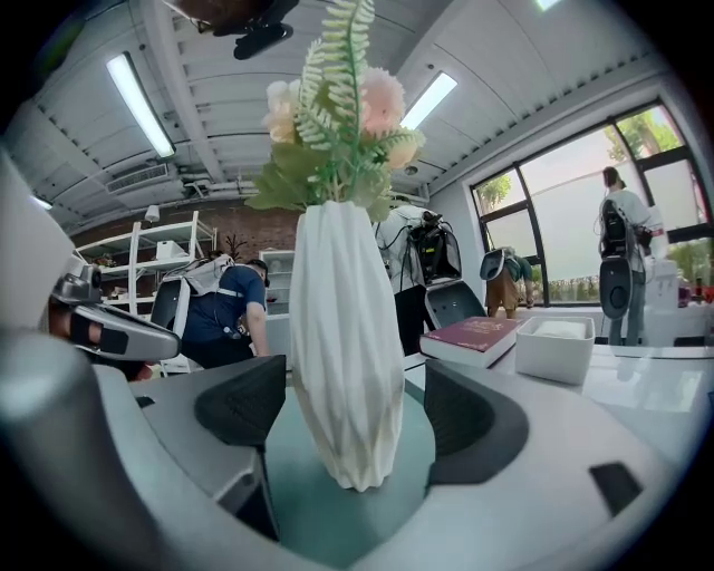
Tell me how far into the scene the spot at pixel [399, 190] sits, measured from the camera. I need it in centimetres. Write numbers in words.
Three hundred thirteen centimetres
distance from camera to the spot at pixel [225, 210]? I need it in centimetres. Write numbers in words.
Two hundred nineteen centimetres
Compare the depth of the spot at pixel [430, 151] and the spot at pixel [475, 280]. Which is farther?
The spot at pixel [475, 280]
Is the spot at pixel [472, 143] farther from the camera than the spot at pixel [356, 139], or is it the other way around?
The spot at pixel [472, 143]
